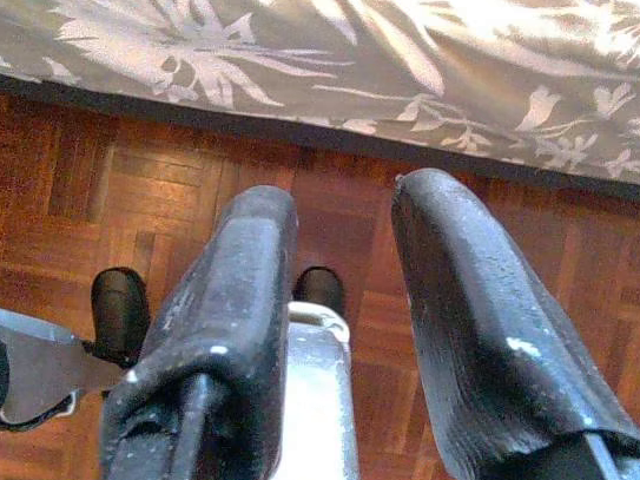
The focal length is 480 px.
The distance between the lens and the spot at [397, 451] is 709 millimeters.
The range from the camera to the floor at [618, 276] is 696 millimeters.
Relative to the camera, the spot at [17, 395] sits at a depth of 371 millimeters.
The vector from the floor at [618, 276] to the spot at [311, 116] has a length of 544 millimeters.
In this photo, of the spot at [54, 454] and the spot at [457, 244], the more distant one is the spot at [54, 454].
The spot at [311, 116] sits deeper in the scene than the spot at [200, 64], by 62 millimeters.
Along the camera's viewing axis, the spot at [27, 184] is 685 millimeters out.
